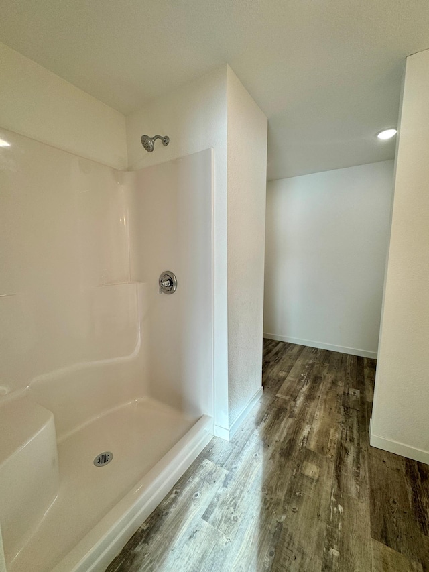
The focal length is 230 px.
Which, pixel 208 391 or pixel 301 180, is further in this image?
pixel 301 180

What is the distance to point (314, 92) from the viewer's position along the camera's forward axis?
1.47 metres

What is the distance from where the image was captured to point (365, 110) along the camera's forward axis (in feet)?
5.45

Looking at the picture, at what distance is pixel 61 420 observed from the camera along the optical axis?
4.77 ft

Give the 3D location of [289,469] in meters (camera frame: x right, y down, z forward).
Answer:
(0.43, 1.06, 1.32)

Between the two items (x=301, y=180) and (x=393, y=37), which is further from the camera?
(x=301, y=180)

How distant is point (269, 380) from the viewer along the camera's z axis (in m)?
2.28

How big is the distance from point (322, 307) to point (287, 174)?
1778mm

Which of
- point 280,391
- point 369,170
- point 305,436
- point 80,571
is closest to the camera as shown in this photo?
point 80,571

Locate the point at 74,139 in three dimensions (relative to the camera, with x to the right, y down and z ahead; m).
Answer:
(-0.92, -0.95, 1.49)

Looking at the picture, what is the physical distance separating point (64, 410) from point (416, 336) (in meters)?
2.20

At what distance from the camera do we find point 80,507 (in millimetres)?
1092

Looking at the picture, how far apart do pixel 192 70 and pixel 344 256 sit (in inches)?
95.7

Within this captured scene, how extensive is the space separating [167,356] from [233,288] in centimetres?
76

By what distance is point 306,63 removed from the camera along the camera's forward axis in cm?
127

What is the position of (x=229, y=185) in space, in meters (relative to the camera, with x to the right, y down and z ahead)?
(0.09, -0.60, 1.36)

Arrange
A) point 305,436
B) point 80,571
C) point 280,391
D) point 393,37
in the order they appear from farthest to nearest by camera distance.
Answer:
1. point 280,391
2. point 305,436
3. point 393,37
4. point 80,571

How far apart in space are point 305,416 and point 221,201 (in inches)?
67.0

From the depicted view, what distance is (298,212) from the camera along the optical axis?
302 cm

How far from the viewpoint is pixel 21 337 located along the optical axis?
4.19ft

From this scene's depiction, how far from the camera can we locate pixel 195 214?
1.46 m

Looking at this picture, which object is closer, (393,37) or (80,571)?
(80,571)

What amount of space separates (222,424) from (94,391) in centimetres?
93
